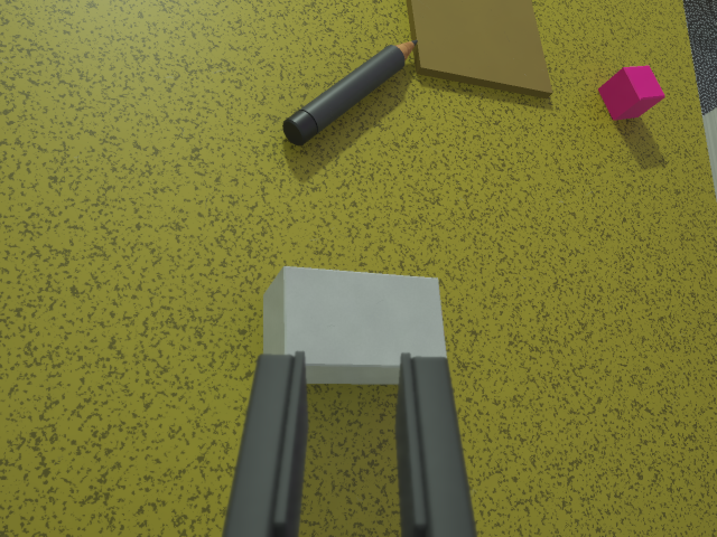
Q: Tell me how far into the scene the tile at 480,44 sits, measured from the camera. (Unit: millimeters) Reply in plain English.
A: Relative to the camera, the tile at 480,44 sits at a depth of 403 mm.
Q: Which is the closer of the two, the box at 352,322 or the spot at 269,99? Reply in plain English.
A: Measured from the camera, the closer of the box at 352,322 and the spot at 269,99 is the box at 352,322.
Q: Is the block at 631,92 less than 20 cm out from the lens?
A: no
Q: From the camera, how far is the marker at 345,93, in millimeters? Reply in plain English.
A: In camera coordinates, the marker at 345,93 has a depth of 333 mm.
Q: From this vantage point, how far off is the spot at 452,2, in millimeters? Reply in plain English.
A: The spot at 452,2 is at a depth of 408 mm.
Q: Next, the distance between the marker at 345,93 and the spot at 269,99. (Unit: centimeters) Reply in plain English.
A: The vector from the marker at 345,93 to the spot at 269,99 has a length of 4.3 cm.
